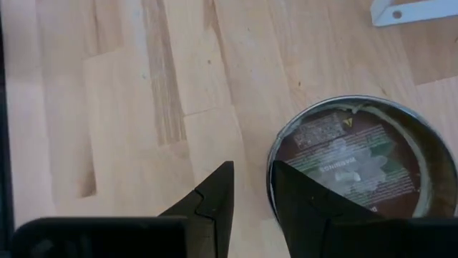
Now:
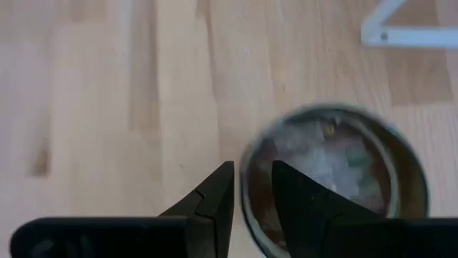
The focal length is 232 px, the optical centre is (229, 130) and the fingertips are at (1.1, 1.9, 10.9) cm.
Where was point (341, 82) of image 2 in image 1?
[357, 69]
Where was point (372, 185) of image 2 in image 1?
[399, 170]
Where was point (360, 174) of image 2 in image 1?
[385, 161]
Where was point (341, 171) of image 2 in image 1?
[364, 160]
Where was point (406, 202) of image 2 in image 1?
[437, 184]
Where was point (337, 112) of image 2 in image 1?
[352, 103]
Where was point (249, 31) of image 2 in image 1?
[257, 33]
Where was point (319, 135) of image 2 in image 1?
[337, 126]
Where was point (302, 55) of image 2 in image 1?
[313, 48]
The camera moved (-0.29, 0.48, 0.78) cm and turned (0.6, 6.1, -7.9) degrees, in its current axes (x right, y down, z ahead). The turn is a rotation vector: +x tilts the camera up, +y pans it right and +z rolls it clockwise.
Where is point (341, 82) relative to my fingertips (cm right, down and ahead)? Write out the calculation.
Same point in image 1: (357, 69)
Lens distortion: small
Corrected for the turn = (357, 69) rotated by (-0.6, -6.1, 7.9) degrees = (333, 90)
Disparity in x = 333 - 341 = -8 px, too small to triangulate
Estimated depth ≈ 18.9 cm
Right of the camera = (x - centre x) × depth / focal length = (341 - 229) × 18.9 / 232 = 9.1 cm
Down from the camera = (y - centre y) × depth / focal length = (82 - 130) × 18.9 / 232 = -3.9 cm
From the fingertips = (right, down, depth) - fingertips = (9.1, -3.9, 18.9) - (1.1, 1.9, 10.9) = (8.0, -5.8, 8.0) cm
Between the fingers? no
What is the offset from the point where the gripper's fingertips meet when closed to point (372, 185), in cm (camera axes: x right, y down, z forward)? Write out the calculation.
Same point in image 1: (399, 170)
Lens distortion: small
Corrected for the turn = (399, 170) rotated by (-0.6, -6.1, 7.9) degrees = (357, 190)
Disparity in x = 357 - 372 = -15 px
Pixels from centre = 357 - 229 = 128 px
Depth = (focal length × move right - pixels from centre × move ahead) / disparity = (232 × (-0.29) - 128 × 0.78) / (-15) = (-67.28 - 99.84) / (-15) = -167.12 / (-15) = 11.1 cm
Right of the camera = (x - centre x) × depth / focal length = (372 - 229) × 11.1 / 232 = 6.8 cm
Down from the camera = (y - centre y) × depth / focal length = (185 - 130) × 11.1 / 232 = 2.6 cm
From the fingertips = (right, down, depth) - fingertips = (6.8, 2.6, 11.1) - (1.1, 1.9, 10.9) = (5.7, 0.7, 0.2) cm
Between the fingers? no
